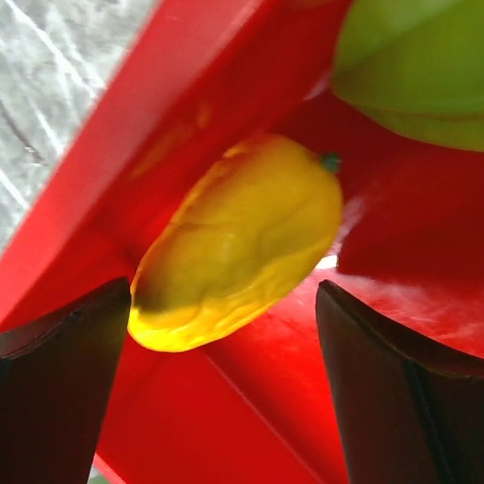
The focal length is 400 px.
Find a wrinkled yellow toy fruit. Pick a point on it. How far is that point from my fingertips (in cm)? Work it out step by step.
Where the fingertips would meet: at (220, 289), depth ≈ 14.9 cm
Wrinkled yellow toy fruit: at (237, 243), depth ≈ 12.2 cm
Ahead = object depth - fingertip depth = 12.2 - 14.9 = -2.7 cm
Right of the fingertips ≈ 0.6 cm
Down from the fingertips ≈ -1.7 cm
Total distance = √(ahead² + right² + down²) = √((-2.7)² + 0.6² + (-1.7)²) = 3.2 cm
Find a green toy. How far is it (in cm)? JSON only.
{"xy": [449, 71], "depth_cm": 7.0}
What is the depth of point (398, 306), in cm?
15.2
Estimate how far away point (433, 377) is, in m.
0.061
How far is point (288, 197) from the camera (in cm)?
12.0
